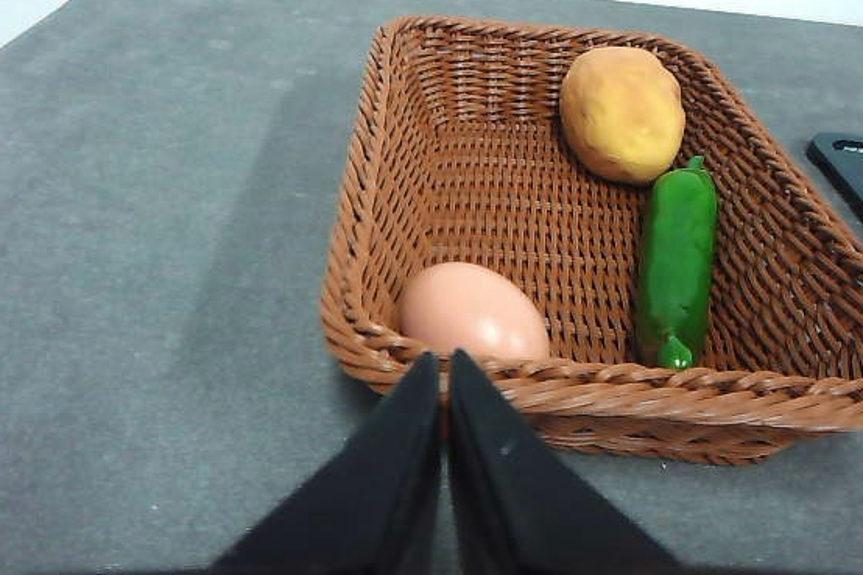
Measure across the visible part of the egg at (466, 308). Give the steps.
Physical span ~ 4.9 cm
Edges: (399, 305), (539, 313)
Span in the image = sqrt((539 - 399)**2 + (313 - 305)**2) = 140 px
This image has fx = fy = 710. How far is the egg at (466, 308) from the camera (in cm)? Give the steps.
Distance = focal length * physical span / span in the image = 710 * 4.9 / 140 = 24.9 cm
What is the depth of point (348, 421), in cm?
25.1
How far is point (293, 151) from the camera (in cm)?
40.2
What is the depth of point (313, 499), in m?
0.078
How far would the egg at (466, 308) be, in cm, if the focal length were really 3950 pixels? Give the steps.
Distance = focal length * physical span / span in the image = 3950 * 4.9 / 140 = 138.2 cm
